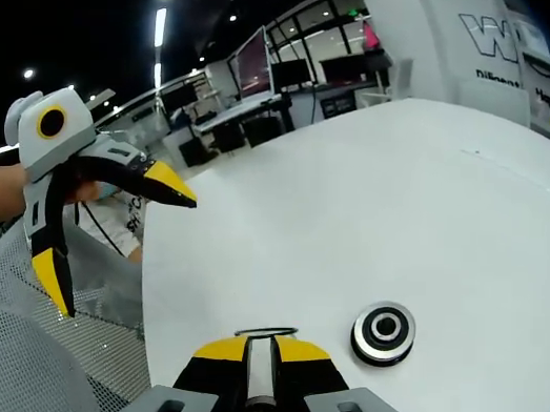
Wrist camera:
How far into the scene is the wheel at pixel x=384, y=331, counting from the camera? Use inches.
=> 4.3
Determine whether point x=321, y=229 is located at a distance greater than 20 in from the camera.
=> no
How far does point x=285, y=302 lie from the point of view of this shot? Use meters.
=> 0.172
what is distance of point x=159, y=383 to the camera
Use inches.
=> 4.7
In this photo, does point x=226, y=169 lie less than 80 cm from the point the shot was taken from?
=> yes
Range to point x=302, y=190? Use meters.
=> 0.322
